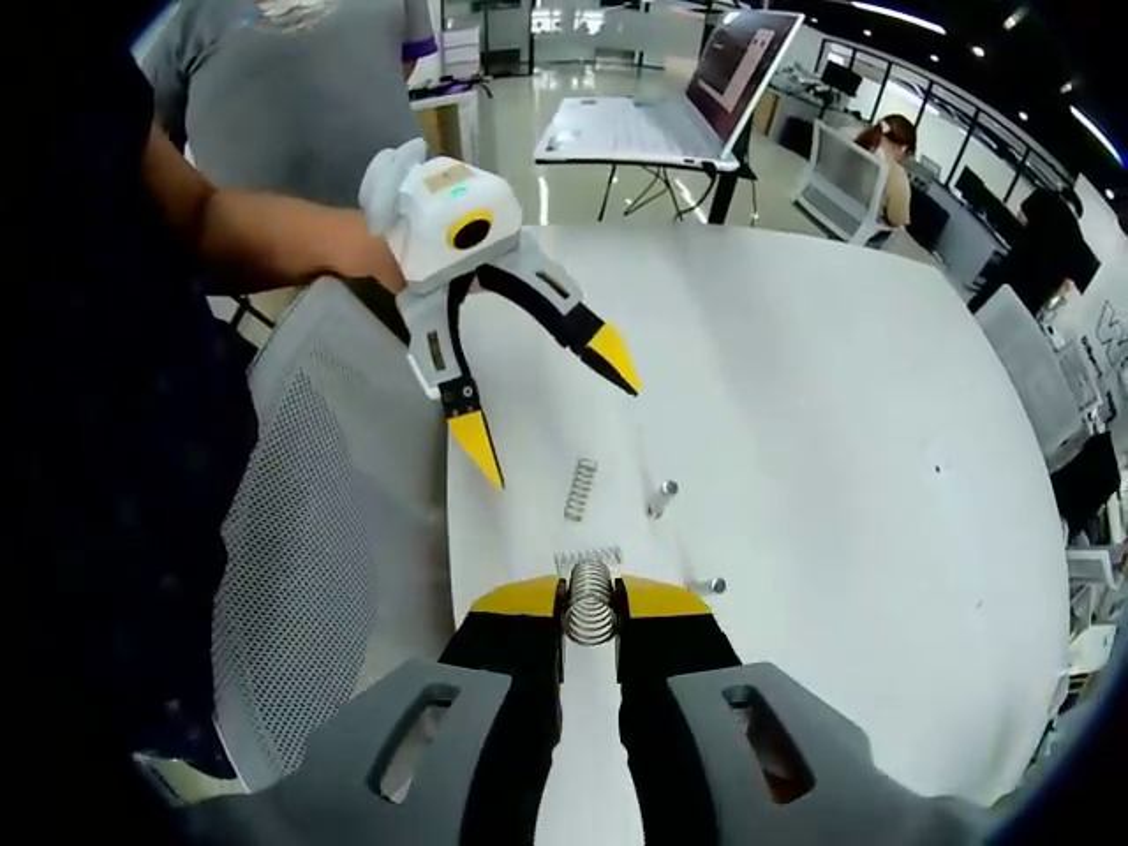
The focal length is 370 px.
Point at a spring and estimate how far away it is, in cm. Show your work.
Position in the image: (586, 467)
Edges: (572, 520), (589, 459)
Size in the image = √((589 - 572)² + (520 - 459)²) = 63 px
Actual size ≈ 5.6 cm
Depth = focal length × actual size / size in the image = 370 × 5.6 / 63 = 32.9 cm
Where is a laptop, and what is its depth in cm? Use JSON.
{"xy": [691, 131], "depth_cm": 43.0}
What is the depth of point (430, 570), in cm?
27.8
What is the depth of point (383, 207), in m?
0.15
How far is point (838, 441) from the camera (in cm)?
34.5
